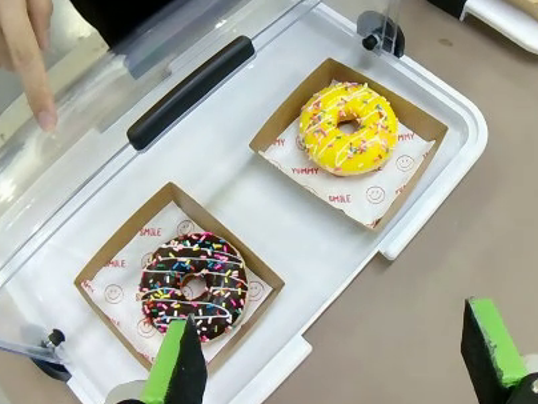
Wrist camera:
Q1. If every pixel's x is replaced by image width minus x, does the sprinkled chocolate donut @ (207,258) then sit to the left or right of the yellow donut @ (345,155)? Format: JSON
A1. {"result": "right"}

Q2. If a laser pointer held at the sprinkled chocolate donut @ (207,258) put its dot on the yellow donut @ (345,155), in which direction across the image was it shining, left or right? Format: JSON
A2. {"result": "right"}

